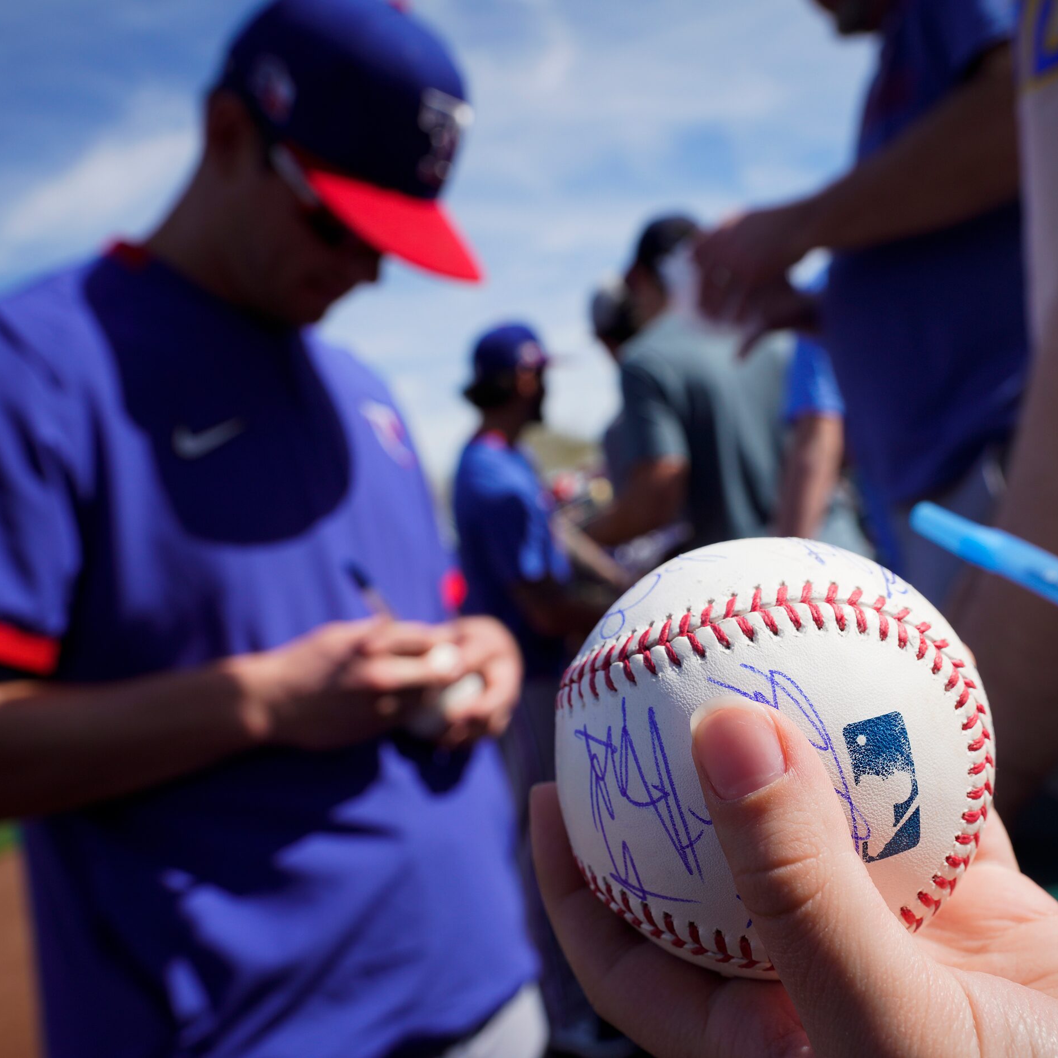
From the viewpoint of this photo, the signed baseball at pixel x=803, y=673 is 0.176 m away.
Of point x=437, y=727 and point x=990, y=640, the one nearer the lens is point x=990, y=640.
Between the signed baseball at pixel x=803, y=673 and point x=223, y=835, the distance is 0.161 m.
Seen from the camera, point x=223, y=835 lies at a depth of 0.251 m.
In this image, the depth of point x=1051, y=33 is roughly 0.253 m.
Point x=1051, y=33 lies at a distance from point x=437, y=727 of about 0.248 m.
